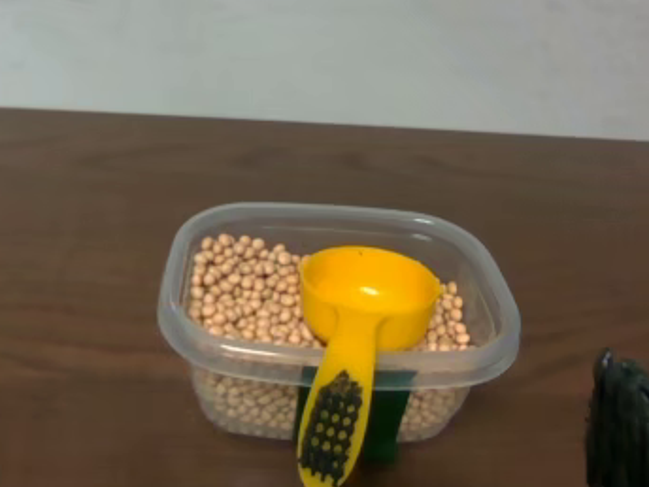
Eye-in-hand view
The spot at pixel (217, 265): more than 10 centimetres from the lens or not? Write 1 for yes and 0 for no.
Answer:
1
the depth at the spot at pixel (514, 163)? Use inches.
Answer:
23 inches
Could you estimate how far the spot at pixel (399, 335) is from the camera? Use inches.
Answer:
11 inches
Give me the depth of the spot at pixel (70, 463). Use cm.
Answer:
27 centimetres
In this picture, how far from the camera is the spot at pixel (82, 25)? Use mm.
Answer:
533 millimetres
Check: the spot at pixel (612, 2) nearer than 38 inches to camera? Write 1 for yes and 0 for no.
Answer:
1
